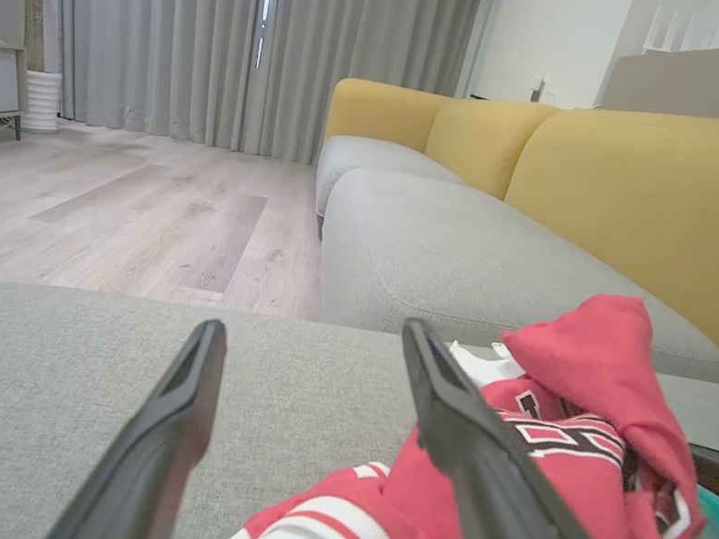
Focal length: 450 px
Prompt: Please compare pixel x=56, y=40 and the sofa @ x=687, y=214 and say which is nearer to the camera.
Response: the sofa @ x=687, y=214

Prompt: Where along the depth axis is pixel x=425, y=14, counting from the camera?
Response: 10.8 ft

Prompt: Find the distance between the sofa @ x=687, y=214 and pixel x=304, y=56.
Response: 9.8 ft

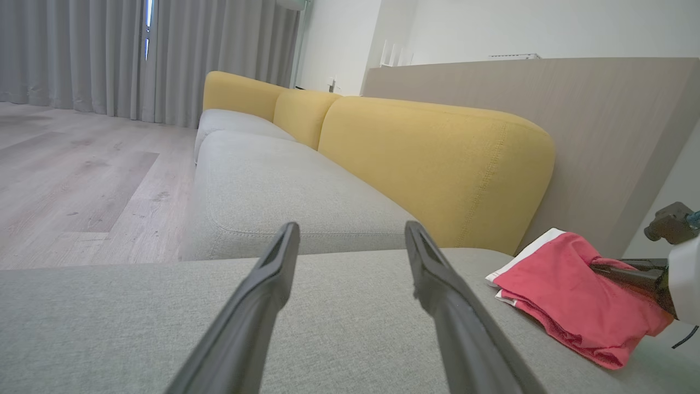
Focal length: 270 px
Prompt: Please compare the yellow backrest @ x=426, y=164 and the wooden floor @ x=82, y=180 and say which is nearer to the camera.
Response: the yellow backrest

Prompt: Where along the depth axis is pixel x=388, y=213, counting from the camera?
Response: 2.3 ft

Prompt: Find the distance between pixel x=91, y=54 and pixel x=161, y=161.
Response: 5.9 ft

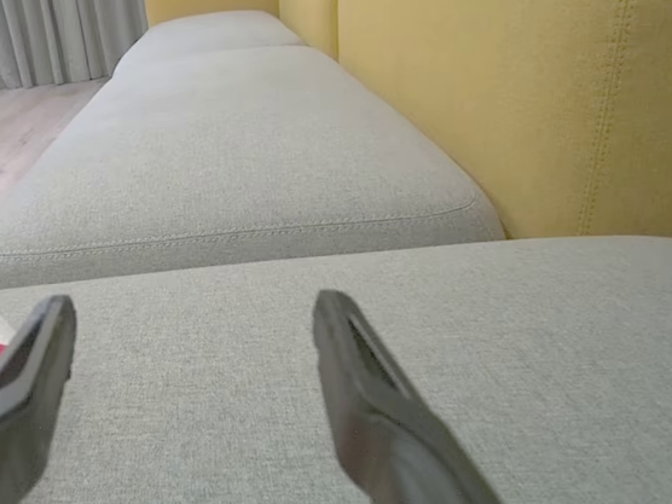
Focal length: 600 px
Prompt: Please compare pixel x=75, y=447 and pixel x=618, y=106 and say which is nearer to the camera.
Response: pixel x=75, y=447

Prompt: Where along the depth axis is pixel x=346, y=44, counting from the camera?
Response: 4.7 ft

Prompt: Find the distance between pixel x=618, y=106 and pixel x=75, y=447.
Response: 1.6 ft

